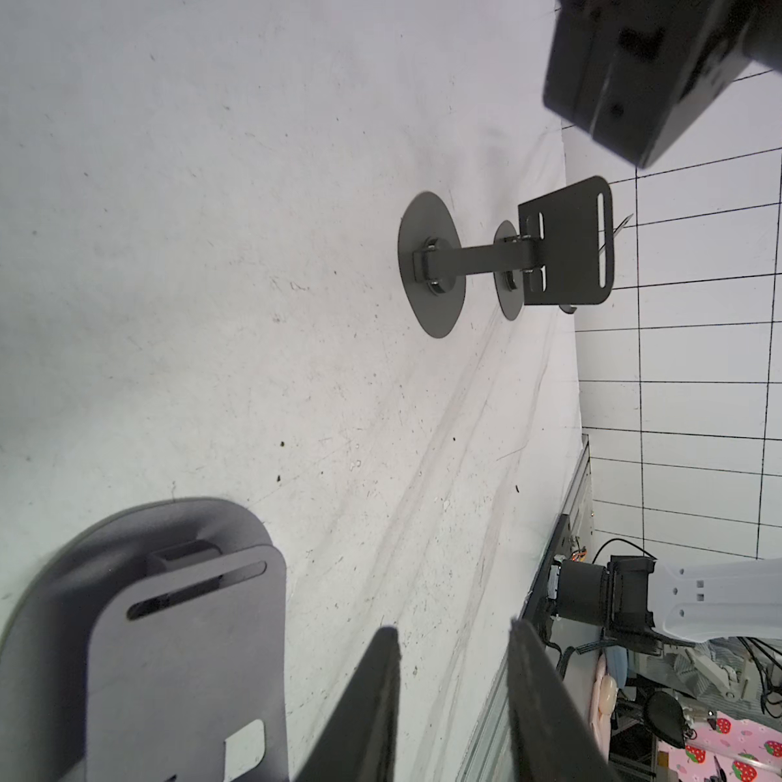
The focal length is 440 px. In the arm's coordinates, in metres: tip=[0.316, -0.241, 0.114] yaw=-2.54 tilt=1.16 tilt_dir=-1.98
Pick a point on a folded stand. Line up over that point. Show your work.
Folded stand: pixel (168, 643)
Where the gripper would land: (202, 579)
Gap right in the picture: about -0.010 m
Gap up in the picture: about -0.014 m
Picture right, in the arm's axes = (cos(yaw), sin(yaw)) = (cos(-2.54), sin(-2.54)) = (-0.824, -0.566)
Picture up, in the arm's axes = (-sin(yaw), cos(yaw)) = (0.566, -0.824)
Move = gap right * picture right + gap up * picture up = -0.010 * (-0.824, -0.566) + (-0.014) * (0.566, -0.824) = (0.000, 0.017) m
New position = tip + move = (0.316, -0.241) + (0.000, 0.017) = (0.316, -0.224) m
Distance to move = sqrt(0.000^2 + 0.017^2) = 0.017 m
Lined up already (within 0.02 m)? 0.017 < 0.02, so yes
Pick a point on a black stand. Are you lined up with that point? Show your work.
Black stand: pixel (474, 260)
Where the gripper would land: (202, 579)
Gap right in the picture: about 0.154 m
Gap up in the picture: about 0.133 m
Picture right, in the arm's axes = (cos(yaw), sin(yaw)) = (cos(-2.54), sin(-2.54)) = (-0.824, -0.566)
Picture up, in the arm's axes = (-sin(yaw), cos(yaw)) = (0.566, -0.824)
Move = gap right * picture right + gap up * picture up = 0.154 * (-0.824, -0.566) + 0.133 * (0.566, -0.824) = (-0.052, -0.197) m
New position = tip + move = (0.316, -0.241) + (-0.052, -0.197) = (0.264, -0.438) m
Distance to move = sqrt((-0.052)^2 + (-0.197)^2) = 0.204 m
Lined up (within 0.02 m)? 0.204 >= 0.02, so no
